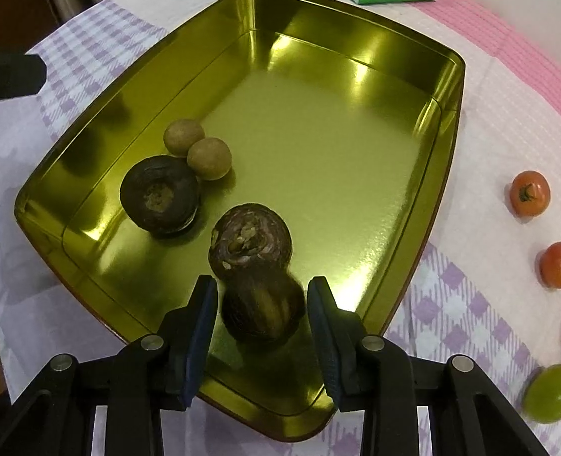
[request] Quick one: the surface at [180, 244] nearer the lens than the gold tin @ [359, 29]?
A) Yes
B) No
[reply] A)
[request] What's the depth to the tablecloth @ [485, 100]?
A) 392 millimetres
B) 207 millimetres
[reply] B)
[request] Which is nearer in depth, the surface at [247, 125] or the surface at [240, 352]?
A) the surface at [240, 352]
B) the surface at [247, 125]
[reply] A)
[request] For the surface at [234, 262] and the surface at [473, 204], which is farther from the camera?
A) the surface at [473, 204]
B) the surface at [234, 262]
[reply] A)
[request] What's the camera depth reading for the surface at [7, 264]?
A) 307 millimetres
B) 148 millimetres
C) 213 millimetres
D) 103 millimetres
[reply] B)
